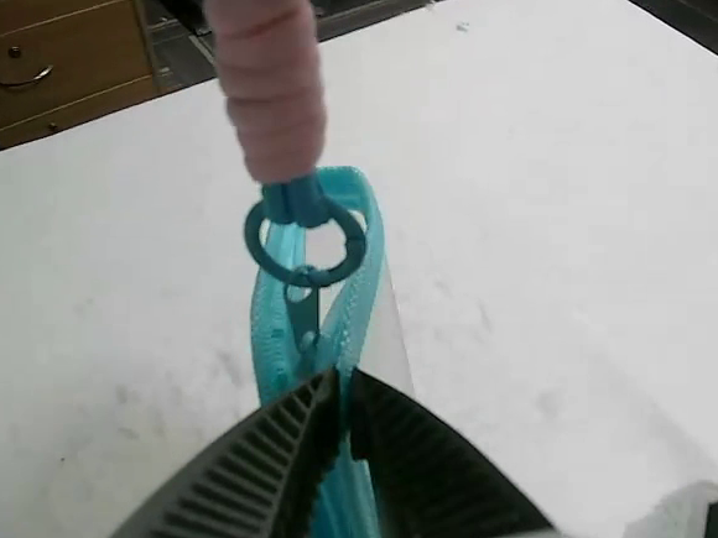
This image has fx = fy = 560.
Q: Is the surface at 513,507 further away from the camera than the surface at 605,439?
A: No.
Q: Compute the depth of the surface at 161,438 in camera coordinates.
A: Estimated at 0.334 metres.
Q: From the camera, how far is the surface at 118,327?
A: Estimated at 0.376 metres.
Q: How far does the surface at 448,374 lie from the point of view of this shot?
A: Close to 0.365 metres.
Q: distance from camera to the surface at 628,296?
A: Looks like 0.405 metres.
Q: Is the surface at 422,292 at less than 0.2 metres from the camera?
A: No.
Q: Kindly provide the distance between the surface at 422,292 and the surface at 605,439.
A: 0.150 metres or so.
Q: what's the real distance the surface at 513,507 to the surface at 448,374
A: I get 0.281 metres.
